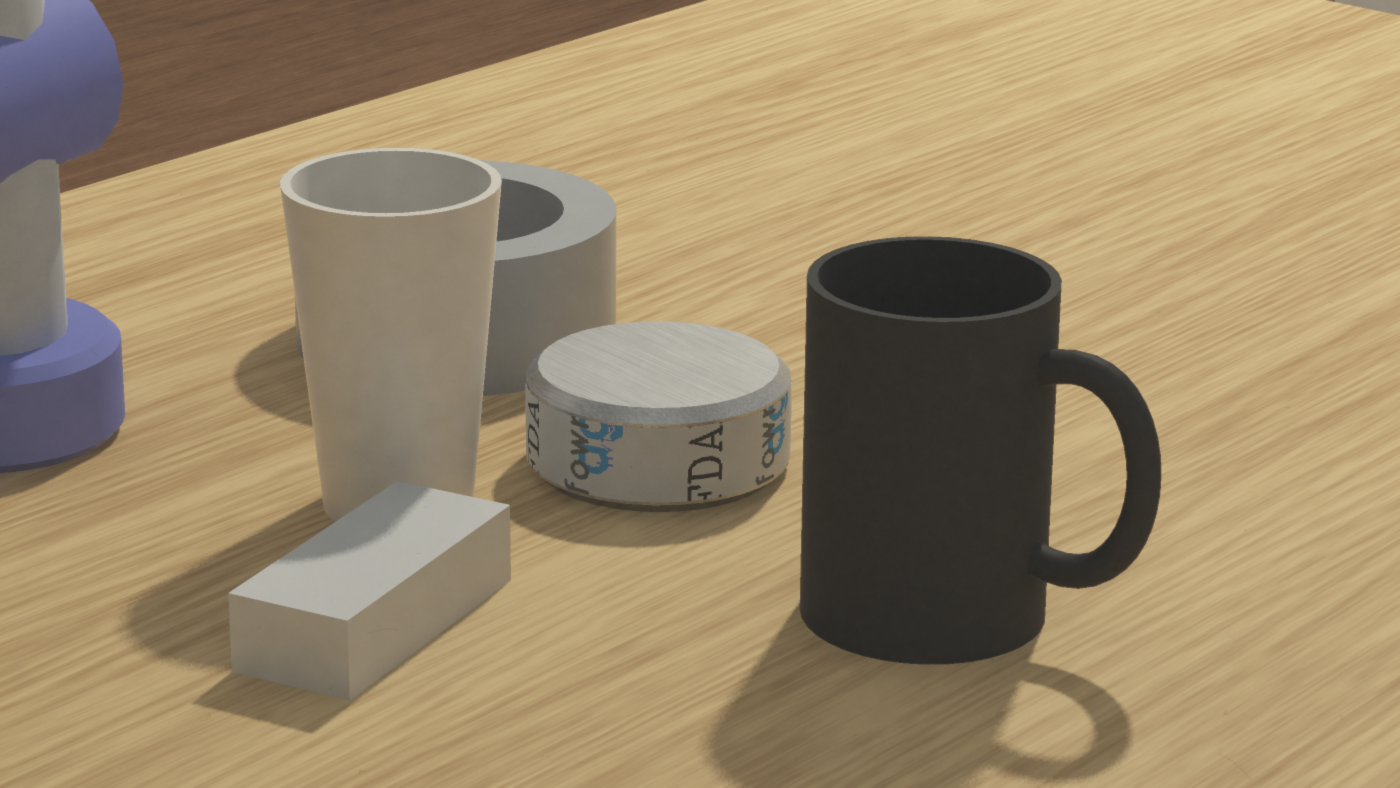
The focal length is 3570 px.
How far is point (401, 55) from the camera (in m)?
3.817
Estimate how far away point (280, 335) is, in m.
1.257
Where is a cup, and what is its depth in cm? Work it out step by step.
Position in the image: (393, 314)
Edges: (386, 148), (432, 488)
Span in the image = sqrt((432 - 386)**2 + (488 - 148)**2) = 343 px
Real span ~ 10.8 cm
Depth = focal length * real span / span in the image = 3570 * 10.8 / 343 = 112.4 cm
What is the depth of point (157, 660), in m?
1.012
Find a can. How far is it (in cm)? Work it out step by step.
Position in the image: (658, 416)
Edges: (526, 416), (790, 416)
Span in the image = 790 - 526 = 264 px
Real span ~ 8.3 cm
Depth = focal length * real span / span in the image = 3570 * 8.3 / 264 = 112.2 cm
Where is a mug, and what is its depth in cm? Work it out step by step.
Position in the image: (946, 450)
Edges: (977, 660), (986, 242)
Span in the image = sqrt((986 - 977)**2 + (660 - 242)**2) = 418 px
Real span ~ 12.2 cm
Depth = focal length * real span / span in the image = 3570 * 12.2 / 418 = 104.2 cm
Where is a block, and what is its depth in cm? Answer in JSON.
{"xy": [369, 589], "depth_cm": 100.0}
